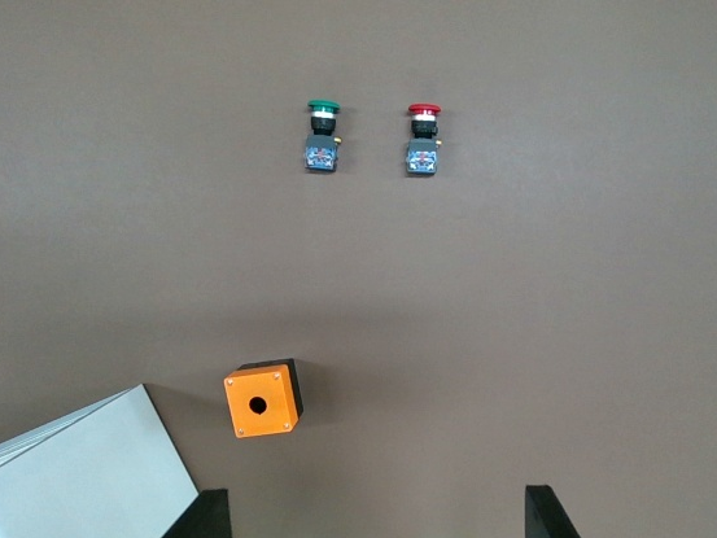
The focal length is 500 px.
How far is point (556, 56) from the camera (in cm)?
58.7
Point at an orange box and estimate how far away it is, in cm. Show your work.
Pixel: (262, 389)
Edge pixels: (257, 363), (270, 434)
Size in the image = sqrt((270 - 257)^2 + (434 - 363)^2) = 72 px
Physical size: about 8.8 cm
Depth = focal length * physical size / size in the image = 500 * 8.8 / 72 = 61.1 cm
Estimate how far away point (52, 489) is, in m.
0.473
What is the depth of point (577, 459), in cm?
68.0
